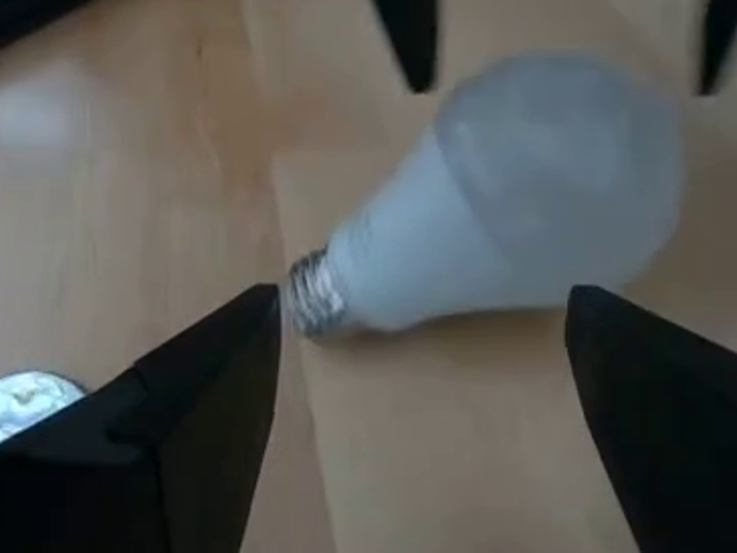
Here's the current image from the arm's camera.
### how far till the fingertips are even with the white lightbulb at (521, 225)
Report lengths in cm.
Close to 4.0 centimeters.

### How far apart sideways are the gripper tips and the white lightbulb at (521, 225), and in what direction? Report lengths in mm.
Best guess: 26 millimeters right.

